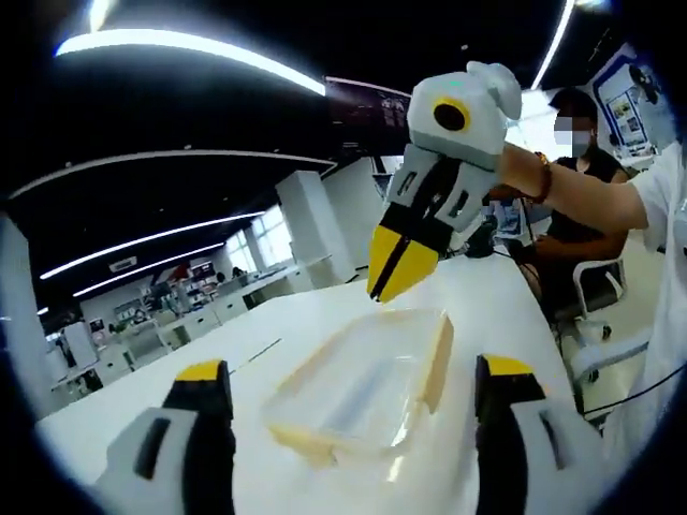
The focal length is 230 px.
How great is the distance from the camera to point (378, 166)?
99.3 cm

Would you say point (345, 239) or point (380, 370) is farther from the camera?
point (345, 239)

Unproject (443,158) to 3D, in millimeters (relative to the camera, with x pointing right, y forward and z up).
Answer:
(73, 154, 77)

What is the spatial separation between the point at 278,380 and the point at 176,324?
2.377 m

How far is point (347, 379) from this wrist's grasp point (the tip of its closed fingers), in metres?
0.205

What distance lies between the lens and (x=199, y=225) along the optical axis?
4.354 meters

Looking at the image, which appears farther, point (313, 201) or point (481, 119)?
point (313, 201)

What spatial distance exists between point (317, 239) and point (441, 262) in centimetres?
380.1

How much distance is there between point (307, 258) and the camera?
4560 millimetres

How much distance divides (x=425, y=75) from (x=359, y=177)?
2.663 meters

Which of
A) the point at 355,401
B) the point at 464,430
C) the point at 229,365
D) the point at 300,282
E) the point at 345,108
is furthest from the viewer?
the point at 300,282

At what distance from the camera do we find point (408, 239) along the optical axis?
14.9 centimetres

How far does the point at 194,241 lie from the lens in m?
5.063

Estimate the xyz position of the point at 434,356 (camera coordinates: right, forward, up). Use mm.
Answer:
(65, 153, -76)

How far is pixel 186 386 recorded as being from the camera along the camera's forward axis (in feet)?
0.205

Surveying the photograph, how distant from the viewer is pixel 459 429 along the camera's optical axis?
13.7 cm

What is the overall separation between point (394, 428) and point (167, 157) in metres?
3.384

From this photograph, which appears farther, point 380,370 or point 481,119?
point 380,370

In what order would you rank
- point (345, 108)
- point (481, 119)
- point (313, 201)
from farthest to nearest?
point (313, 201) → point (345, 108) → point (481, 119)

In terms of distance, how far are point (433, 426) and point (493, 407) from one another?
0.143m

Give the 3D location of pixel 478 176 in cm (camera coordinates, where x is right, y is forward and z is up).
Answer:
(9.2, 13.6, 5.8)

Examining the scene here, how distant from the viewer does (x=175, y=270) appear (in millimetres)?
4692

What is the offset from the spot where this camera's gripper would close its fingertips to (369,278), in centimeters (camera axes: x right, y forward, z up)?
(1.6, 2.6, 3.6)

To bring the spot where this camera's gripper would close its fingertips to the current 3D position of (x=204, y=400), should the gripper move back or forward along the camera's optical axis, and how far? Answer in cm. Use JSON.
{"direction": "back", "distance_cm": 6.4}

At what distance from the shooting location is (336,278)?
431.7cm

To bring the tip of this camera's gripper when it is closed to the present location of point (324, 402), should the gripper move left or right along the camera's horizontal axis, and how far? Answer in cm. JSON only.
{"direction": "left", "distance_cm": 3.0}

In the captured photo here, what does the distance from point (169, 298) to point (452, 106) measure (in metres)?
6.152
